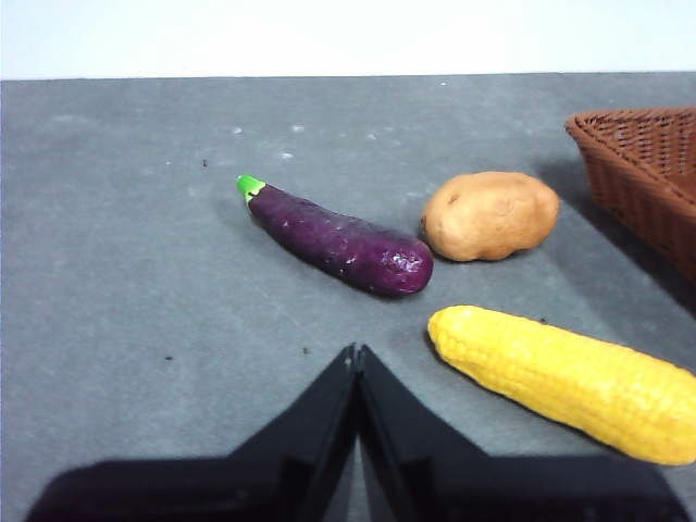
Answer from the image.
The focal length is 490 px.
the eggplant at [385, 261] left/right from fingers (centimetres; positive means right)	1.7
the basket at [642, 138] left/right from fingers (centimetres; count right as positive)	25.0
the green stem at [250, 185] left/right from fingers (centimetres; count right as positive)	-7.8
the yellow vegetable at [626, 397] left/right from fingers (centimetres; use signs: + is right)	11.5
the potato at [484, 214] left/right from fingers (centimetres; count right as positive)	8.3
gripper advance to level with the green stem at [250, 185] (centimetres)	24.7
